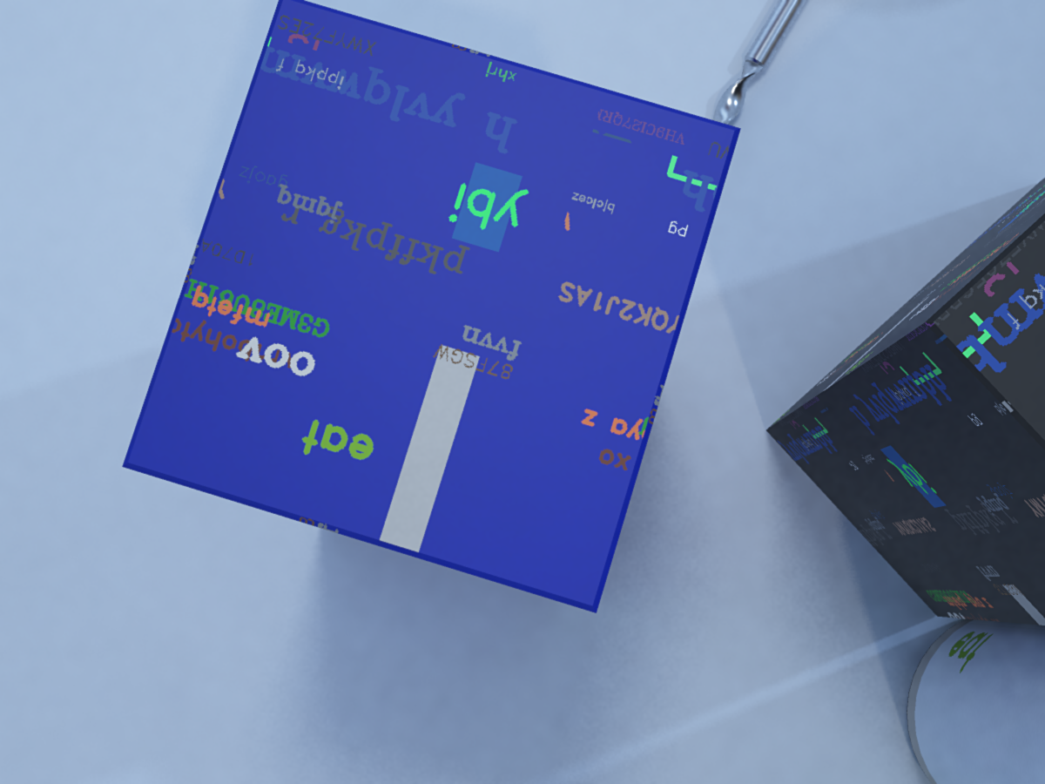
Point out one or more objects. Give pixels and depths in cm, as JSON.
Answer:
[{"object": "box", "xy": [434, 301], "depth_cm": 21.6}]

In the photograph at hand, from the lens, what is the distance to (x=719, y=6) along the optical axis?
1.392 ft

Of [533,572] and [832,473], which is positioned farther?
[832,473]

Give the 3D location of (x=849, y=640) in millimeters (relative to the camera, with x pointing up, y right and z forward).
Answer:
(-63, 83, 404)

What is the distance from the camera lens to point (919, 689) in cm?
38.9

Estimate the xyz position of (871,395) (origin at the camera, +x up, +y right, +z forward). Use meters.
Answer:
(-0.001, 0.065, 0.298)

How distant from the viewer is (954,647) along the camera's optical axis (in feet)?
1.238

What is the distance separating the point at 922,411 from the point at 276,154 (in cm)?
12.4

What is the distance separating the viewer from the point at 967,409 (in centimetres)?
25.5

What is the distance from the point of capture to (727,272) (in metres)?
0.416

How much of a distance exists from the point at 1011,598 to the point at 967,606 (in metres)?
0.042

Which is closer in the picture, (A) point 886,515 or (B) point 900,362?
(B) point 900,362

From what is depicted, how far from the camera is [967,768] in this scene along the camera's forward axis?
345 mm

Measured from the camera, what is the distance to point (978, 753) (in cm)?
33.3

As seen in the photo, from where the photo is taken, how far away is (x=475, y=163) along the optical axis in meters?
0.218

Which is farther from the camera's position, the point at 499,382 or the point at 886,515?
the point at 886,515

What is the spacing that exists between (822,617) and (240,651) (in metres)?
0.148

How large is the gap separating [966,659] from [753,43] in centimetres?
16.7
